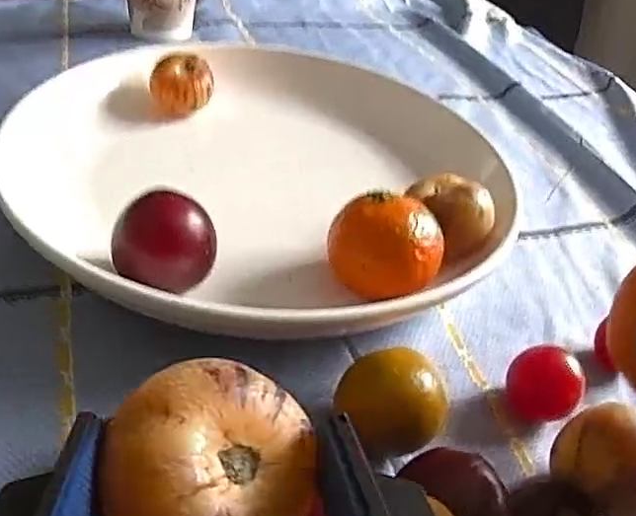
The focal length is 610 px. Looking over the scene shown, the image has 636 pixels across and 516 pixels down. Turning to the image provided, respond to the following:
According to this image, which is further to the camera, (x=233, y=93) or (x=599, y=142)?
(x=599, y=142)

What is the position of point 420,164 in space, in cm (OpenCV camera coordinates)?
(6.0, -5.4, 34.7)

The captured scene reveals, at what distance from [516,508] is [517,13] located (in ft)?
5.140

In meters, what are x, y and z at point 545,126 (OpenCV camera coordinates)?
(0.176, -0.099, 0.435)

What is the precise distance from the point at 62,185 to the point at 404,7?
49.1 cm

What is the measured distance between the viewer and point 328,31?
0.549m

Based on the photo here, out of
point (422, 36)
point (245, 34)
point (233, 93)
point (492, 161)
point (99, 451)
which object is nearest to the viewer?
point (99, 451)

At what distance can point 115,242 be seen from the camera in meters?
0.215

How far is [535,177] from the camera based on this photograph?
15.13 inches

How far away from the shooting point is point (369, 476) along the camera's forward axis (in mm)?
100

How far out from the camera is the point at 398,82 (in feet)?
1.232

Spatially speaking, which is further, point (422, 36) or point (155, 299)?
point (422, 36)

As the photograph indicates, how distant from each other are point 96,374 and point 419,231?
0.434ft

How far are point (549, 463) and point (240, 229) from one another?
6.66 inches

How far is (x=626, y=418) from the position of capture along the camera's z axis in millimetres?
180

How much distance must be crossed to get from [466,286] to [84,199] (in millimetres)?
180

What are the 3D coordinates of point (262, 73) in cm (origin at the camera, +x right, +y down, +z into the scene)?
(-3.4, -12.1, 38.6)

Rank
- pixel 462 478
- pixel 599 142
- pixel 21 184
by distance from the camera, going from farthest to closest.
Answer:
pixel 599 142
pixel 21 184
pixel 462 478

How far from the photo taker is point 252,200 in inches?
11.87

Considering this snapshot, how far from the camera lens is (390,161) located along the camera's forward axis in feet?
1.155

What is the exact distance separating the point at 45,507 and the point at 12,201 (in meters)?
0.170

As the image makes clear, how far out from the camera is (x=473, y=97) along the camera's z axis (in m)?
0.471

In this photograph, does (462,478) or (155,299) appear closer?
(462,478)
